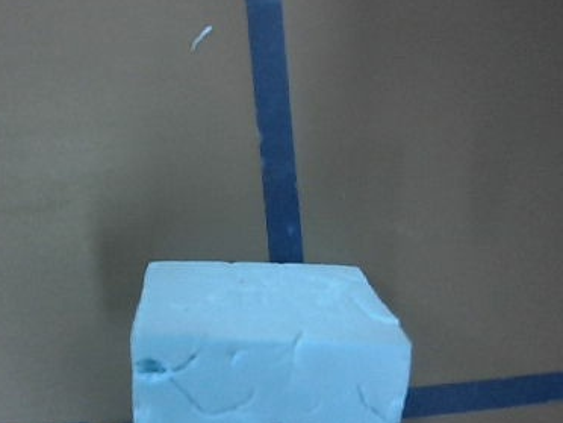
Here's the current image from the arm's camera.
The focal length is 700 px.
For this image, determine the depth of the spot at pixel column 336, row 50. About 8 inches
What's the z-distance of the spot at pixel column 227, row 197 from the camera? About 8 inches
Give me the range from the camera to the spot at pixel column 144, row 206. About 8 inches
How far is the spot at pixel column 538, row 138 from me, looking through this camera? About 8 inches
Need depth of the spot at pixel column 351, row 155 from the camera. About 8 inches
